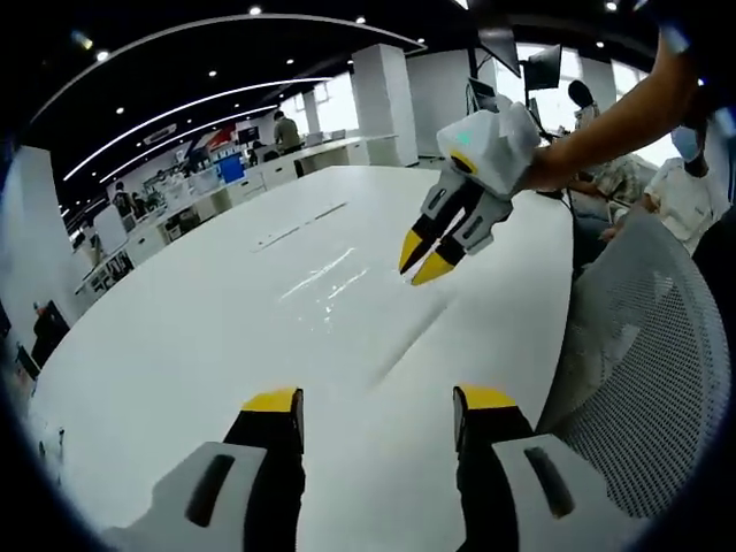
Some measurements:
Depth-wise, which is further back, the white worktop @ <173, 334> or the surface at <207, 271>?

the surface at <207, 271>

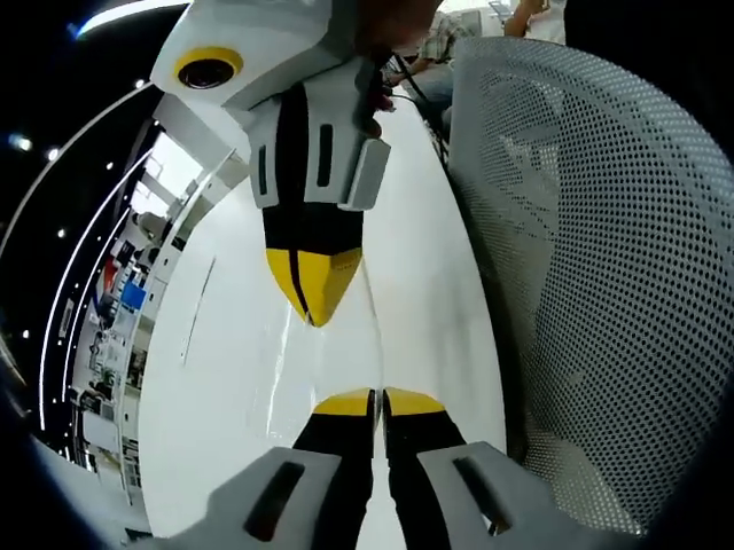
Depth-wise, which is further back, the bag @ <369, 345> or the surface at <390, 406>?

the bag @ <369, 345>

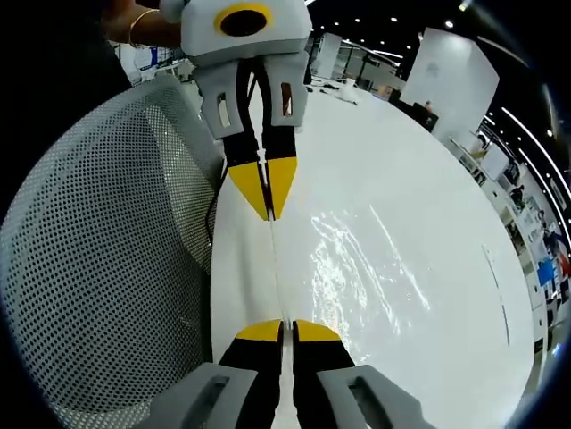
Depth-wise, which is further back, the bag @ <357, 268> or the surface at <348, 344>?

the bag @ <357, 268>

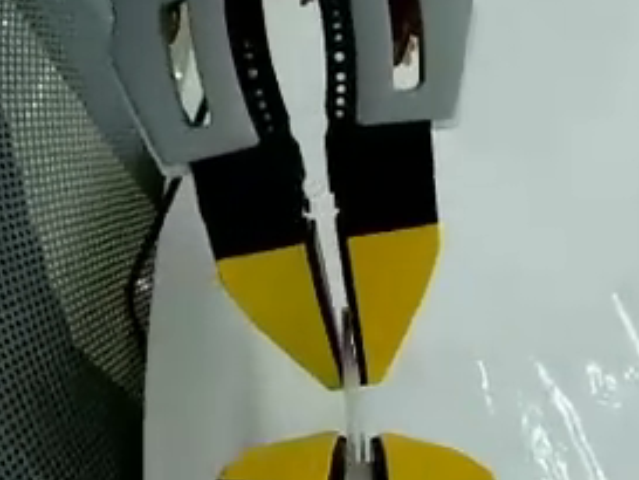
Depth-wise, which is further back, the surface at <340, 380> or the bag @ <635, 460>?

the bag @ <635, 460>

